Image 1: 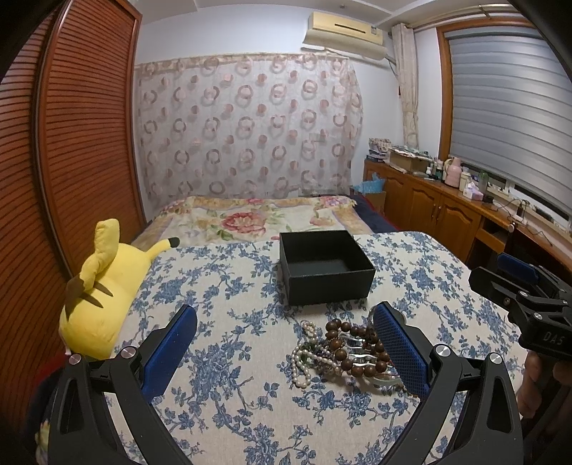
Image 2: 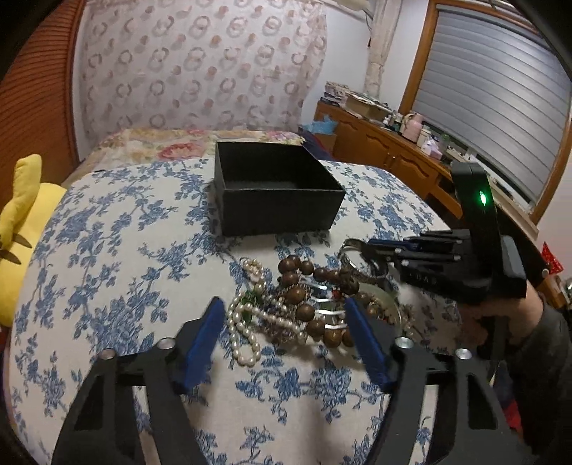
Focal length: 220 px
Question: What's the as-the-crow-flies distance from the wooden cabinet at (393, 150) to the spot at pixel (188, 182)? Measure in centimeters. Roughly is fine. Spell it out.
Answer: One hundred fifty-two centimetres.

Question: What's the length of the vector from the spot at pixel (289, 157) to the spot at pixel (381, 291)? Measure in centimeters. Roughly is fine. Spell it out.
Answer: Twenty-two centimetres.

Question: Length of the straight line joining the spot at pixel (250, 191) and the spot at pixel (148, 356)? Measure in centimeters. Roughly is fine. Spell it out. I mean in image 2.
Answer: Fifteen centimetres.

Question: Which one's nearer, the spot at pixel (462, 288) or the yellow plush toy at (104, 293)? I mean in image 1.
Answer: The spot at pixel (462, 288).

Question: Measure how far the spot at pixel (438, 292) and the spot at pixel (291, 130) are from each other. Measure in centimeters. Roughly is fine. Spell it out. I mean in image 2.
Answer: Two hundred thirty-one centimetres.

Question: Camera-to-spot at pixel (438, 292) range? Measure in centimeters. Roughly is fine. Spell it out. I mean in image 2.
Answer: Fourteen centimetres.

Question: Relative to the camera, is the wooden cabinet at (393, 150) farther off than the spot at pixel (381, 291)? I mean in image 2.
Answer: Yes.

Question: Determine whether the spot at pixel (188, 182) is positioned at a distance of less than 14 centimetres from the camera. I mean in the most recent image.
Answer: No.

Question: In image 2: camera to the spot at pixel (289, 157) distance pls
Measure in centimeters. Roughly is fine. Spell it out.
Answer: Thirty-one centimetres.

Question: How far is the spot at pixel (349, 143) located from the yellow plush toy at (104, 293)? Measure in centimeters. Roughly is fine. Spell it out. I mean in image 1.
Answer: Two hundred thirty-five centimetres.

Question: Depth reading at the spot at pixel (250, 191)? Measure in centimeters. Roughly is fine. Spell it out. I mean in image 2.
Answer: Nineteen centimetres.

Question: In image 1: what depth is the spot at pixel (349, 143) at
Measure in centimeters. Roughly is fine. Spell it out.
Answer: Two hundred nine centimetres.

